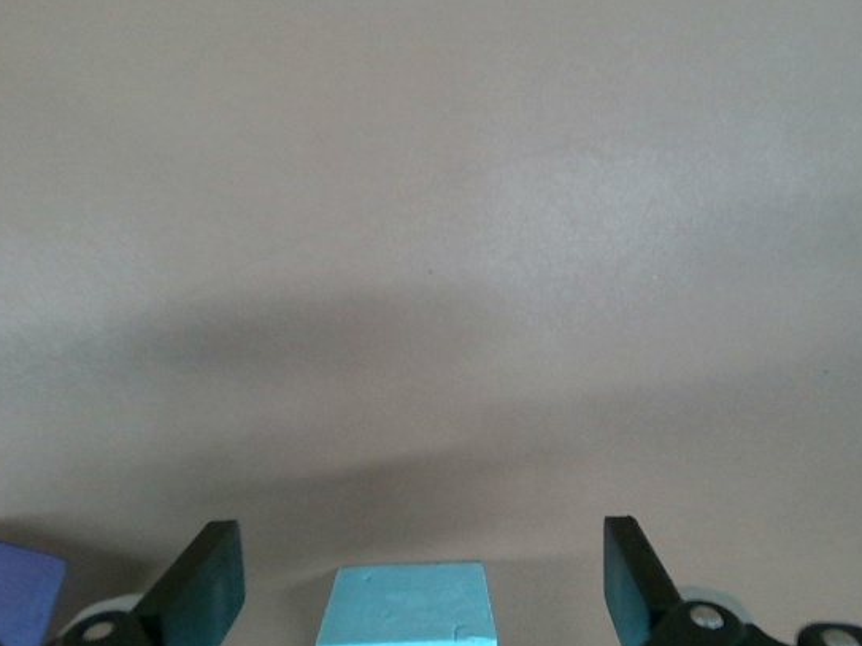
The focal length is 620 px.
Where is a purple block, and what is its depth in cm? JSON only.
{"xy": [5, 584], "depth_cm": 23.4}
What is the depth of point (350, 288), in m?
0.258
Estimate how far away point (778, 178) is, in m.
0.264
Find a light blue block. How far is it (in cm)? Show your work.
Pixel: (400, 621)
Edges: (323, 621), (492, 621)
Apparent size = 492 - 323 = 169 px
True size ≈ 6.2 cm
Depth = focal length × true size / apparent size = 620 × 6.2 / 169 = 22.7 cm
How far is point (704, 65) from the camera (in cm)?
26.1
